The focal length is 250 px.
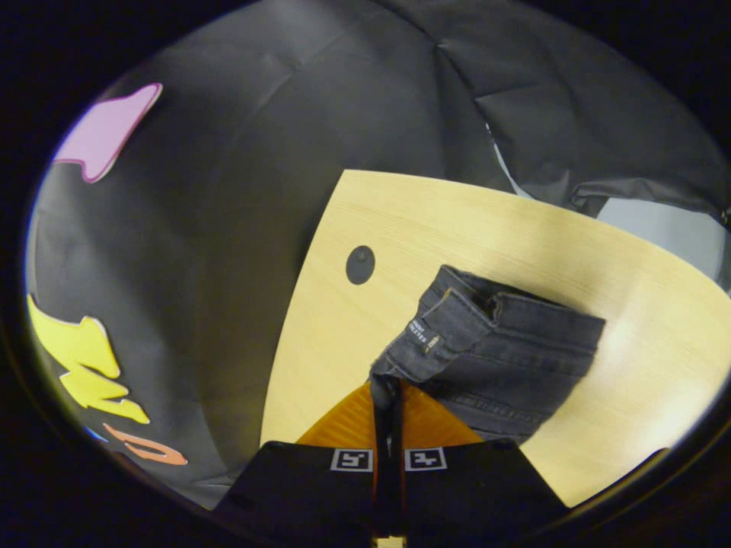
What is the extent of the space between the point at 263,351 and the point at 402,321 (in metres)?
0.34

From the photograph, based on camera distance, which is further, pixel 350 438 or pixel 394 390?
pixel 394 390

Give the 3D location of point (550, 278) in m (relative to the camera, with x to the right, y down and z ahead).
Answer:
(0.156, 0.003, 0.162)

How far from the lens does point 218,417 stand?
406mm

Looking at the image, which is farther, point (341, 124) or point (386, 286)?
point (341, 124)

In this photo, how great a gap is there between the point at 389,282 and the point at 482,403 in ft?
0.61

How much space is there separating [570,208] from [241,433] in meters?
1.39

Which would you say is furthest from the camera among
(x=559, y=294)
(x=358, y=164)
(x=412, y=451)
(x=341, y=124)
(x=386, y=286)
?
(x=358, y=164)

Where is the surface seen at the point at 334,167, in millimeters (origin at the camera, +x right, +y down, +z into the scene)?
(-58, -214, 394)

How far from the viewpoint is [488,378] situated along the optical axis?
16.8cm

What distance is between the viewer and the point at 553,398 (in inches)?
4.99

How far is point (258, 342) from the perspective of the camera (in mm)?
439

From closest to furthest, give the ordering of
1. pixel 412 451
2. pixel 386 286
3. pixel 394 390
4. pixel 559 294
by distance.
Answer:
1. pixel 412 451
2. pixel 394 390
3. pixel 559 294
4. pixel 386 286

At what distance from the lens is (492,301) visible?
184 millimetres

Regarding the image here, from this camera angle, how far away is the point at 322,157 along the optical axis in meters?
0.37

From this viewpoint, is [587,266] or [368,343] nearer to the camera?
[587,266]

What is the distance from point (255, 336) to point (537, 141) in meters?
0.91

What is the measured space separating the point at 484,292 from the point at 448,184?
149 millimetres

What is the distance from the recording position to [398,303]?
0.28m

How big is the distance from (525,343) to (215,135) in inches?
17.67

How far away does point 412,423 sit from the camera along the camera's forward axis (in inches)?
3.40

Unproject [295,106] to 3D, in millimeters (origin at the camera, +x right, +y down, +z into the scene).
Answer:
(-118, -297, 281)

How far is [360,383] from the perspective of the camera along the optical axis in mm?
301
